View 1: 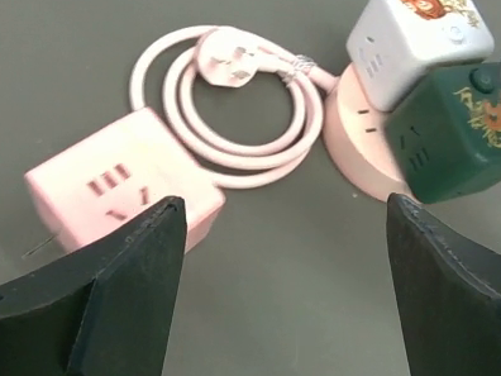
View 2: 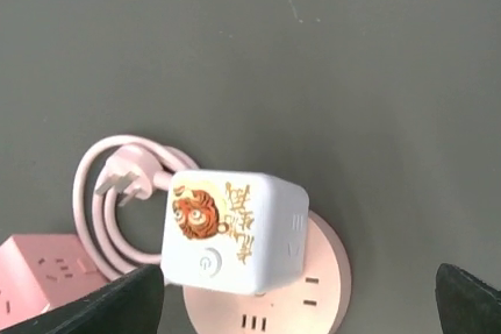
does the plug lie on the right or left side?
left

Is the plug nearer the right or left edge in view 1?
right

